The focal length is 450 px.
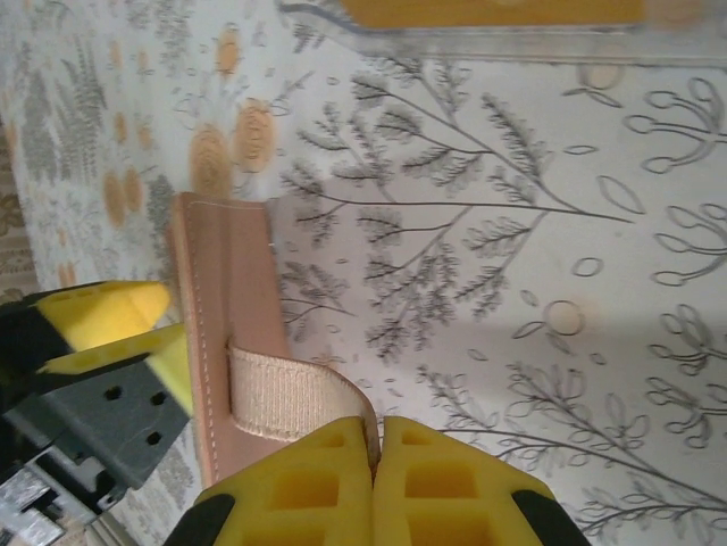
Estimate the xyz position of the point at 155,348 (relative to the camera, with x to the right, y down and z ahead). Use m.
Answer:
(-0.087, 0.031, 0.181)

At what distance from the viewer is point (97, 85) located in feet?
0.98

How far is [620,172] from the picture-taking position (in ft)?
0.30

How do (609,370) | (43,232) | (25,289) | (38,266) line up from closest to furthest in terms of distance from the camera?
(609,370)
(43,232)
(38,266)
(25,289)

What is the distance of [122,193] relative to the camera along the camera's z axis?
302mm

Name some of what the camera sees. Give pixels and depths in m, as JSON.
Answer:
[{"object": "beige elastic strap", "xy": [290, 393], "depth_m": 0.121}]

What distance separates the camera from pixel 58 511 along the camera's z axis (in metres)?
0.17

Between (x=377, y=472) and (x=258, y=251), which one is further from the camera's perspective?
(x=258, y=251)

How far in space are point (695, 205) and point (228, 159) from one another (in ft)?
0.57

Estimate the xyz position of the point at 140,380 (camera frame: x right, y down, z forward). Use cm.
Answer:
(-8.9, 4.2, 17.3)

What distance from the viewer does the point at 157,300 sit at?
0.26 metres

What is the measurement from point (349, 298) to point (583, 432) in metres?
0.08

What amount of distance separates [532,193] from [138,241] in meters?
0.27

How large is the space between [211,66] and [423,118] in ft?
0.40

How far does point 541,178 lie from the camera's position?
0.10 metres

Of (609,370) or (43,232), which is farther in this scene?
(43,232)

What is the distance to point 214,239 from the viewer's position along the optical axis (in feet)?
0.49

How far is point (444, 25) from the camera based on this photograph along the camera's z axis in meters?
0.11
